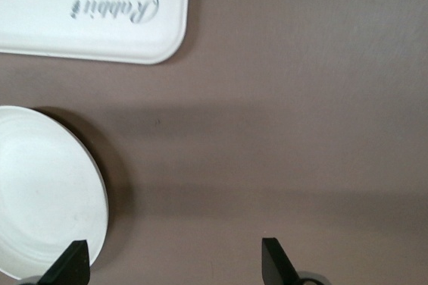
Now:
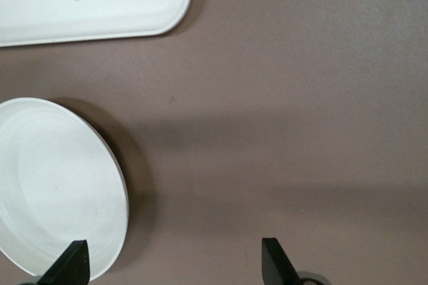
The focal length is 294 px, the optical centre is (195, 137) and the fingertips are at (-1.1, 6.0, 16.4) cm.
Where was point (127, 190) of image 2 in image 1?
[108, 197]
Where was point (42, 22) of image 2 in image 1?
[36, 34]
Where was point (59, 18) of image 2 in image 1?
[55, 33]
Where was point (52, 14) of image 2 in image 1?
[48, 27]
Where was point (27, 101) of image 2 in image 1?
[13, 110]
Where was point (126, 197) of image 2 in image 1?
[106, 204]
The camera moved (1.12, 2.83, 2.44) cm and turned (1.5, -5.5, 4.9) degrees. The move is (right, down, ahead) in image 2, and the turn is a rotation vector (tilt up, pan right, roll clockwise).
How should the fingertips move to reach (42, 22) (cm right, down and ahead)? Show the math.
Match in image 1: (36, 34)
Lens distortion: small
Without the rotation = (36, 34) rotated by (-1.5, 5.5, -4.9) degrees = (65, 59)
Parallax in y = 59 - 22 = 37 px
Pixels from centre = 59 - 137 = -78 px
Depth = (focal length * move down - pixels from centre * move ahead) / parallax = (294 * 2.83 - (-78) * 2.44) / 37 = (832.02 - (-190.32)) / 37 = 1022.34 / 37 = 27.6 cm
Right of the camera: about -14.5 cm
Down from the camera: about -10.9 cm
Offset = (right, down, depth) - fingertips = (-14.5, -10.9, 27.6) - (-1.1, 6.0, 16.4) = (-13.4, -16.9, 11.2) cm
Would the fingertips close on that exact spot? no
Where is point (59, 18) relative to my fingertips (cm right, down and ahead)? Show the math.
Match in image 1: (55, 33)
Lens distortion: small
Without the rotation = (55, 33) rotated by (-1.5, 5.5, -4.9) degrees = (82, 56)
Parallax in y = 56 - 18 = 38 px
Pixels from centre = 56 - 137 = -81 px
Depth = (focal length * move down - pixels from centre * move ahead) / parallax = (294 * 2.83 - (-81) * 2.44) / 38 = (832.02 - (-197.64)) / 38 = 1029.66 / 38 = 27.1 cm
Right of the camera = (x - centre x) * depth / focal length = (59 - 195) * 27.1 / 294 = -12.5 cm
Down from the camera = (y - centre y) * depth / focal length = (18 - 137) * 27.1 / 294 = -11.0 cm
Offset = (right, down, depth) - fingertips = (-12.5, -11.0, 27.1) - (-1.1, 6.0, 16.4) = (-11.4, -17.0, 10.7) cm
Would the fingertips close on that exact spot? no
